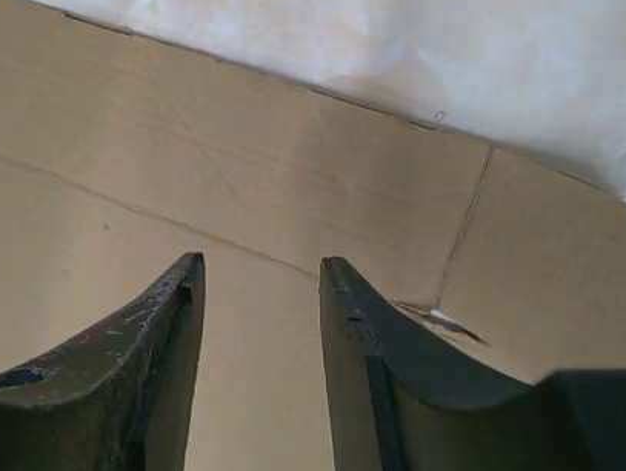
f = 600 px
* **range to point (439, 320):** 20.3 centimetres
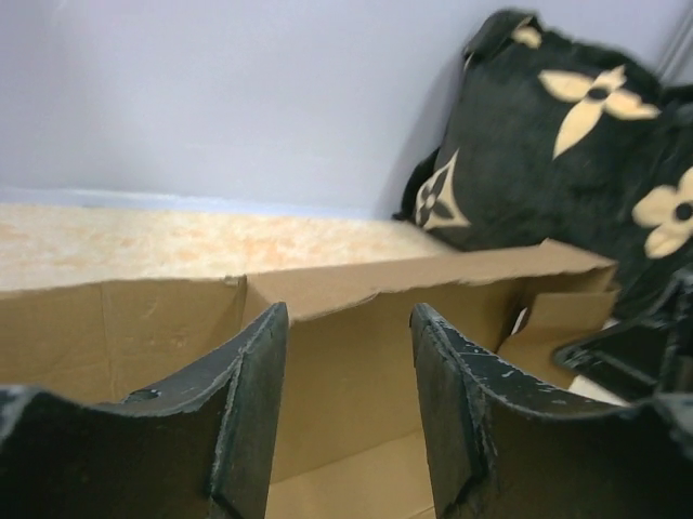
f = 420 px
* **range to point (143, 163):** 59.6 centimetres
